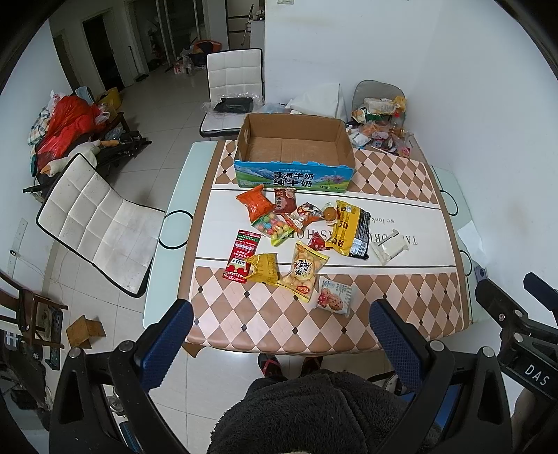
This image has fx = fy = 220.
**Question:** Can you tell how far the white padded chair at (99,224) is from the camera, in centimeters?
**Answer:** 79.9 cm.

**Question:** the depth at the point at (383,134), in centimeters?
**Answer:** 105.1 cm.

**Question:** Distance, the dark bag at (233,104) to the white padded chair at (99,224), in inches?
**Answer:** 43.9 in.

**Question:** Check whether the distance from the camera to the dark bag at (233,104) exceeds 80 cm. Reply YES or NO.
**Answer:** YES.

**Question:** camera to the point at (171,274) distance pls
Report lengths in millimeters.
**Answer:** 505 mm.

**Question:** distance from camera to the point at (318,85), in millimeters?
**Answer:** 1087 mm.

